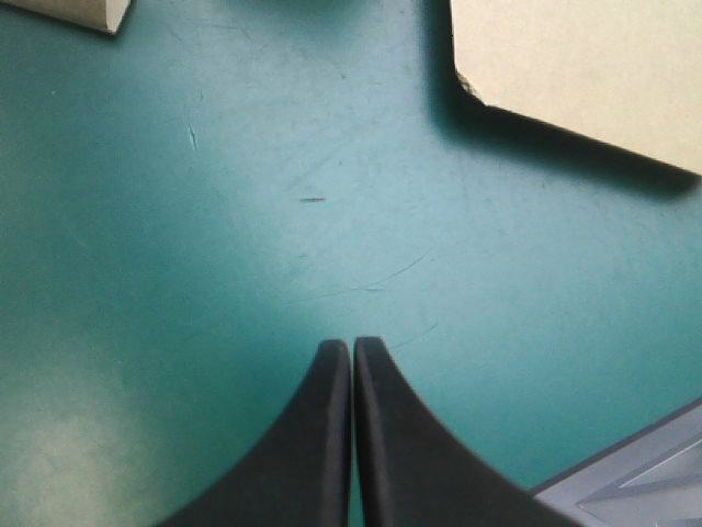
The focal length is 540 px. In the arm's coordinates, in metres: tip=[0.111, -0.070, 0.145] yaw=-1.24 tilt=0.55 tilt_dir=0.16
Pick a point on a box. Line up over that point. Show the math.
Box: at (581, 66)
Spot straight below the gripper: (330, 362)
Error right in the image ≈ 0.105 m
Error up in the image ≈ 0.115 m
Image right, in the arm's axes = (cos(yaw), sin(yaw)) = (cos(-1.24), sin(-1.24)) = (0.325, -0.946)
Image up, in the arm's axes = (-sin(yaw), cos(yaw)) = (0.946, 0.325)
Move = error right × image right + error up × image up = 0.105 × (0.325, -0.946) + 0.115 × (0.946, 0.325) = (0.143, -0.062) m
New position = tip + move = (0.111, -0.070) + (0.143, -0.062) = (0.254, -0.132) m
Distance to move = √(0.143² + (-0.062)²) = 0.156 m
Lined up already (within 0.02 m)? 0.156 ≥ 0.02, so no
